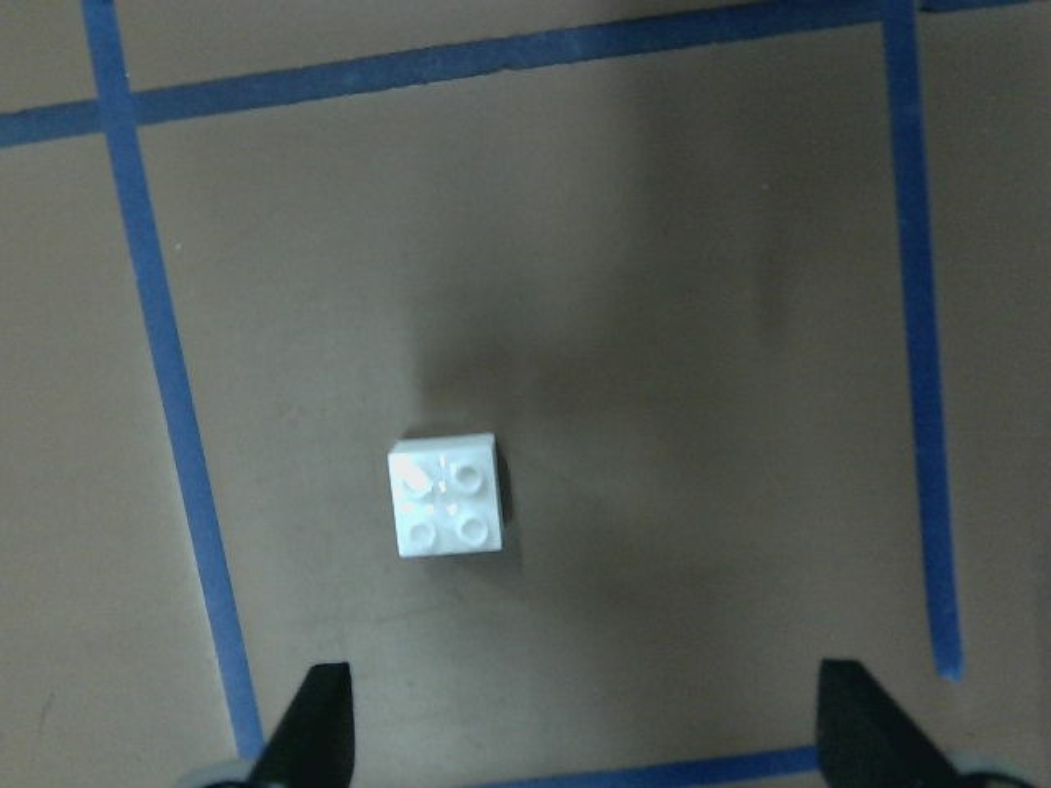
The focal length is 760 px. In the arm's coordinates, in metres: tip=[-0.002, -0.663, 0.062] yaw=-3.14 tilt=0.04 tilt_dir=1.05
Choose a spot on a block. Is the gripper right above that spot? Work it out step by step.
Block: pixel (444, 476)
Going straight down, the gripper lands at: (575, 549)
Gap right in the image ≈ -0.039 m
Gap up in the image ≈ 0.025 m
Image right, in the arm's axes = (cos(yaw), sin(yaw)) = (cos(-3.14), sin(-3.14)) = (-1.000, -0.002)
Image up, in the arm's axes = (-sin(yaw), cos(yaw)) = (0.002, -1.000)
Move = gap right × image right + gap up × image up = -0.039 × (-1.000, -0.002) + 0.025 × (0.002, -1.000) = (0.039, -0.025) m
Goal = tip + move = (-0.002, -0.663) + (0.039, -0.025) = (0.037, -0.688) m
Length of the move = √(0.039² + (-0.025)²) = 0.046 m
Lined up (within 0.02 m)? 0.046 ≥ 0.02, so no
